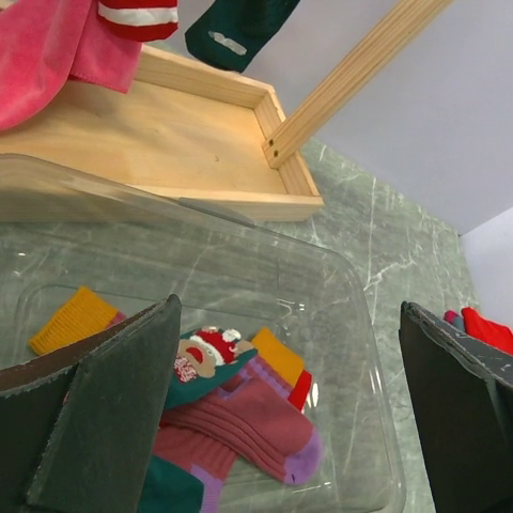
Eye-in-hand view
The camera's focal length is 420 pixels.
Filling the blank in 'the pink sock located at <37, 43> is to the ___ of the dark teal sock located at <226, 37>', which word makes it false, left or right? Right
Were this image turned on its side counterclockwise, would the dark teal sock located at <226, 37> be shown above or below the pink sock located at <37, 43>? Above
